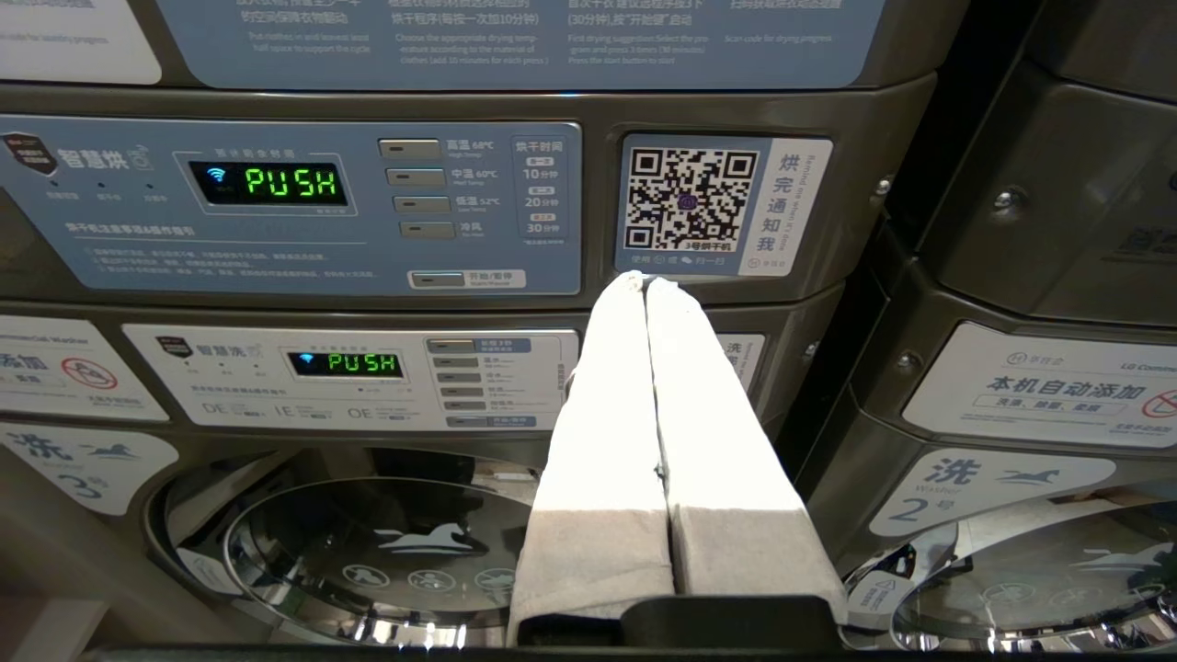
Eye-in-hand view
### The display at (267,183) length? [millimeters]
About 71 millimeters.

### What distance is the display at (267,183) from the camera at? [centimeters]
About 28.9 centimeters.

